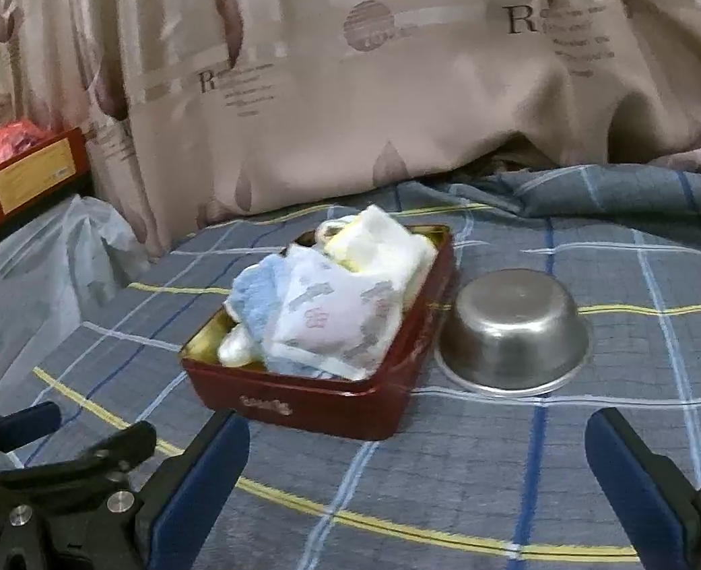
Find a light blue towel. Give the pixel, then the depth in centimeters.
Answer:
[252,294], 30.5 centimeters

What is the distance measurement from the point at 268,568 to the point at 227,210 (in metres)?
0.678

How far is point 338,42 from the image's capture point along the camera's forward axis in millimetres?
523

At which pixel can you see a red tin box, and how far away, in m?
(313, 409), 0.259 m

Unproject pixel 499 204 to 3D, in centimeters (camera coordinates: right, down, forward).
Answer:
(18.5, -10.2, 49.0)

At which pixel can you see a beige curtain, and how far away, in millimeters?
(421, 38), 490 millimeters

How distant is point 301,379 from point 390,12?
0.501 m

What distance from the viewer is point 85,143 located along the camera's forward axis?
891 millimetres

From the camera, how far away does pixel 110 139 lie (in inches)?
27.14

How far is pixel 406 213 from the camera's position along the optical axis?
22.29 inches

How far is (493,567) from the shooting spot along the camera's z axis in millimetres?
157

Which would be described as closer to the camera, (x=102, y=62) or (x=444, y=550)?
(x=444, y=550)

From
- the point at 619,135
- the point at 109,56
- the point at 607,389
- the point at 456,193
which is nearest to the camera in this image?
the point at 607,389

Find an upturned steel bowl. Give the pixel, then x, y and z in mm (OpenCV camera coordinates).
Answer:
(515, 335), at (109, 33, 259)

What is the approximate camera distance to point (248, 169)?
0.674 metres

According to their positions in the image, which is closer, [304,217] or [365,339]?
[365,339]

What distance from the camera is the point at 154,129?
2.222 feet

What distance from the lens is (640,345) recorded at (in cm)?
25.5

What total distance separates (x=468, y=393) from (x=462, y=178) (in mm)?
359

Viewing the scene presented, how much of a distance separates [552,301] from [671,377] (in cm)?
10.6

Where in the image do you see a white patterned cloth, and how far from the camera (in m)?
(333, 325), 0.280 m

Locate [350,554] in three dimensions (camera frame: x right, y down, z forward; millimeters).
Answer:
(-5, 140, 184)
